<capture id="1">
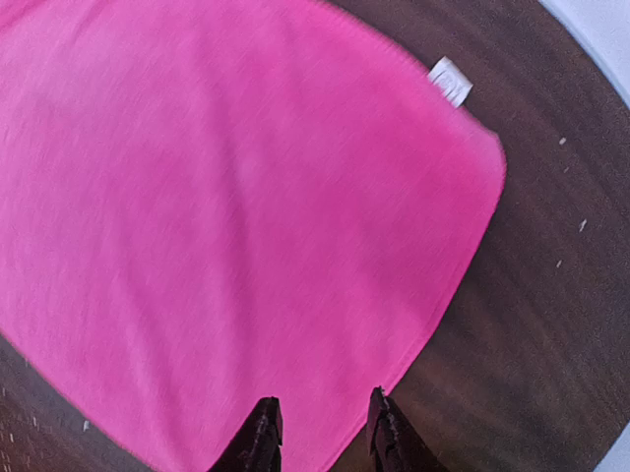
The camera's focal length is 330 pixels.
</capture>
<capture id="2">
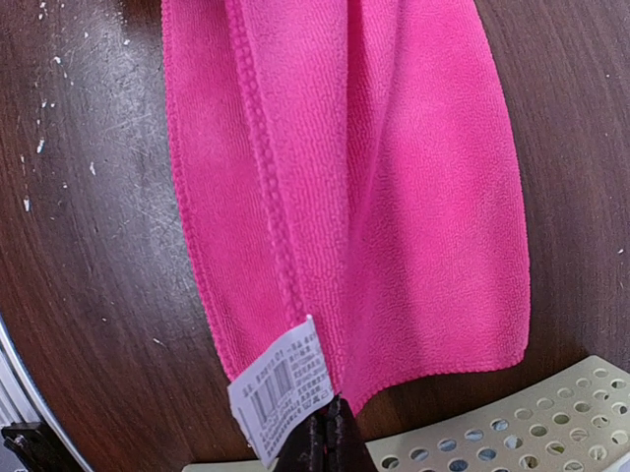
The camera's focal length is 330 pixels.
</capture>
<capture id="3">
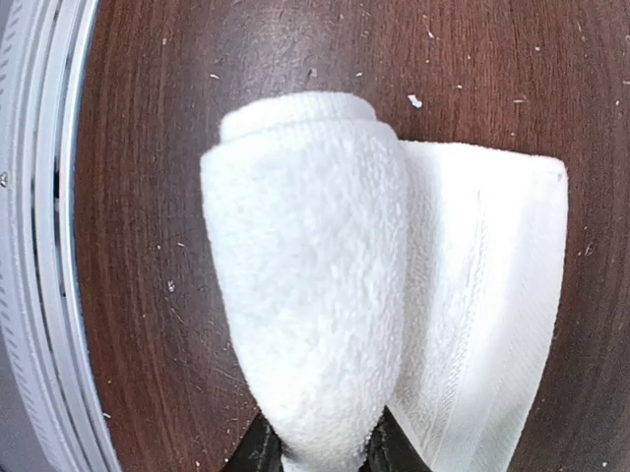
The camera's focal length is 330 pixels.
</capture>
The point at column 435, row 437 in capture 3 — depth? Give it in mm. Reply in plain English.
About 105mm.
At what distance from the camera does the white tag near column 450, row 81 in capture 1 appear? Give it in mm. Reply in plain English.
Somewhere near 174mm.
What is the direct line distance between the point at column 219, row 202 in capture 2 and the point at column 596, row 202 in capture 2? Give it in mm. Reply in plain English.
The distance is about 197mm.
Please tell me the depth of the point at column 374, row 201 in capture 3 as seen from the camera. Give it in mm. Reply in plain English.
That's 67mm.
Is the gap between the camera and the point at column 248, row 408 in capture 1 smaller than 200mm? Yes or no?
yes
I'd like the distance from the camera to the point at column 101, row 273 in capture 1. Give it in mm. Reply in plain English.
Depth: 164mm.
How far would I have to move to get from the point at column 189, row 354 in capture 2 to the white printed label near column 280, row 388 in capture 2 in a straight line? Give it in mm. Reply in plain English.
roughly 93mm
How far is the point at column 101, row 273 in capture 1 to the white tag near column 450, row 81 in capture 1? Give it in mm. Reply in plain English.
Roughly 234mm in a straight line.
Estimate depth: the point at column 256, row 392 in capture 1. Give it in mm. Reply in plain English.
About 169mm.
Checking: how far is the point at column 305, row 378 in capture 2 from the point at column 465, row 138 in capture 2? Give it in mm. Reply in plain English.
Straight line: 111mm.
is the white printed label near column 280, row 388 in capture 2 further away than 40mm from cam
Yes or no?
yes
